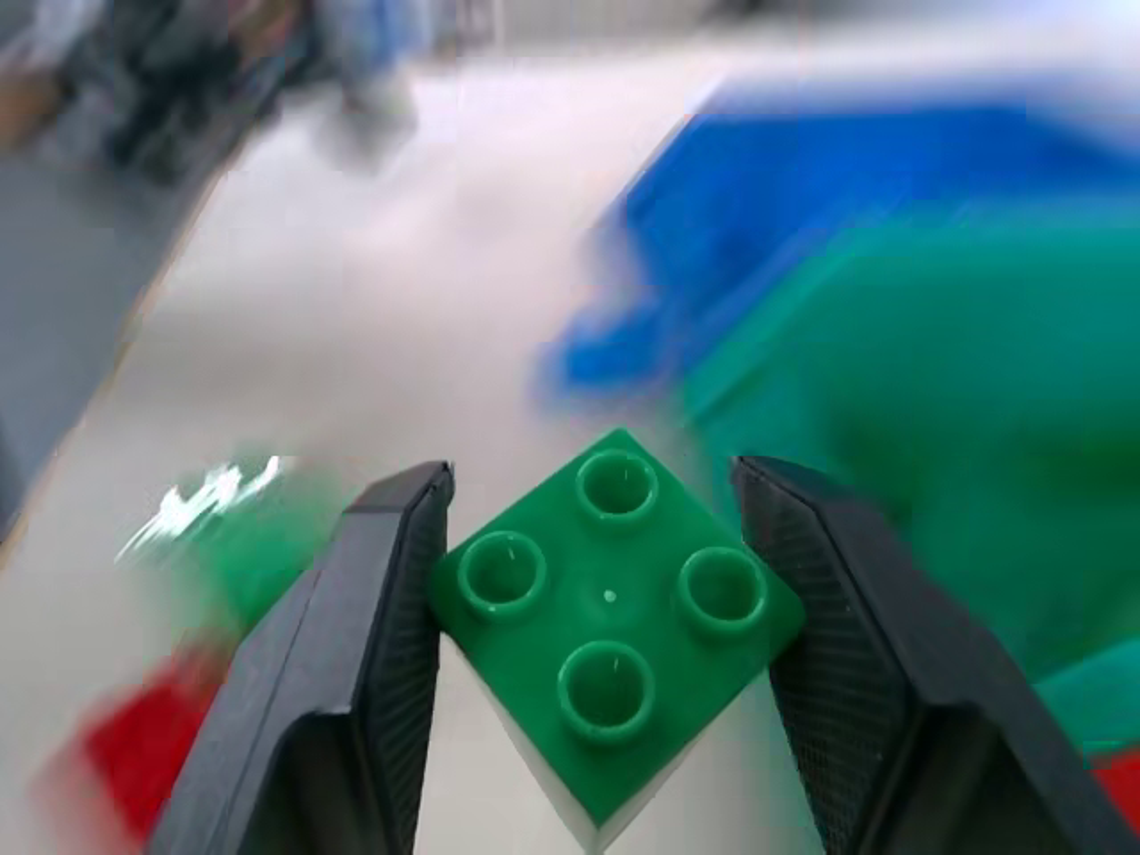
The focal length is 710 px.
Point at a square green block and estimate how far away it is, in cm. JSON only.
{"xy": [608, 606], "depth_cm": 7.7}
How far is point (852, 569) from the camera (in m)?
0.067
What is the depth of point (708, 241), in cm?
29.0
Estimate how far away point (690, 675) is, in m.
0.072
